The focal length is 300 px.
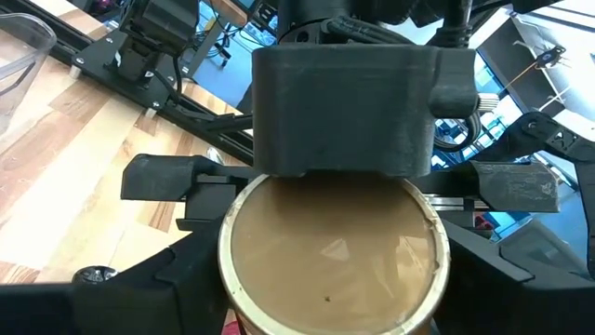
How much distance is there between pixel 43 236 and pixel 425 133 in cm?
31.7

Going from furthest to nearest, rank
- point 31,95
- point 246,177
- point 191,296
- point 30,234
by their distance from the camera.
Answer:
point 31,95, point 30,234, point 246,177, point 191,296

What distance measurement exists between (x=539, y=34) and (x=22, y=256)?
5536 millimetres

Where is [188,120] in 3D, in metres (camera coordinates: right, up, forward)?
(-0.183, 0.082, 0.494)

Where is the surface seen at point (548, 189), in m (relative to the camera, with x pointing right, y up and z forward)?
(0.098, -0.007, 0.117)

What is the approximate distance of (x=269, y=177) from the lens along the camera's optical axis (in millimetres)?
89

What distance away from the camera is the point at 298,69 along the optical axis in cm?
7.0

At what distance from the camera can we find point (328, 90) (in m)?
0.071

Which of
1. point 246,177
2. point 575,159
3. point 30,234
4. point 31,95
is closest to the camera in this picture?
point 246,177

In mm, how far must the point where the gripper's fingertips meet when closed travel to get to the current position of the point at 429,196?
56

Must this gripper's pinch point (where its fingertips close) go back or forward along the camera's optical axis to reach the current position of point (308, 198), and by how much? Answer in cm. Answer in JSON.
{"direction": "back", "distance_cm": 2.5}

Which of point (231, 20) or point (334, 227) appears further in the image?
point (231, 20)

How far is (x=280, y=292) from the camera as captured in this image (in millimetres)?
70

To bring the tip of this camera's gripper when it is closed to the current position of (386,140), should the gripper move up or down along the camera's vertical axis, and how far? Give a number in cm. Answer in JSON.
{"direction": "up", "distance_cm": 2.6}

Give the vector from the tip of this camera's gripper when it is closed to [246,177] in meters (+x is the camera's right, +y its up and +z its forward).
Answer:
(-0.036, 0.016, 0.037)

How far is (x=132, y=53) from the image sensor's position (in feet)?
1.383

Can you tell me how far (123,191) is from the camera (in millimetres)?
127

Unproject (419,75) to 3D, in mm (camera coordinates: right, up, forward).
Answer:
(28, 22, 71)

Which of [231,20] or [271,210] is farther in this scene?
[231,20]

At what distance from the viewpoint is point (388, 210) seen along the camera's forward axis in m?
0.082

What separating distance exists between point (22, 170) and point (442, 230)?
0.363 meters

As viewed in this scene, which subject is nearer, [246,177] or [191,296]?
[191,296]

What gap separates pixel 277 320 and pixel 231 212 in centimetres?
3.1

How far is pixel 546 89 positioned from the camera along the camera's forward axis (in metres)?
4.363

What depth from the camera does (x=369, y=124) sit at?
2.80 inches

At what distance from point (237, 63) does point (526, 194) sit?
3.276 meters
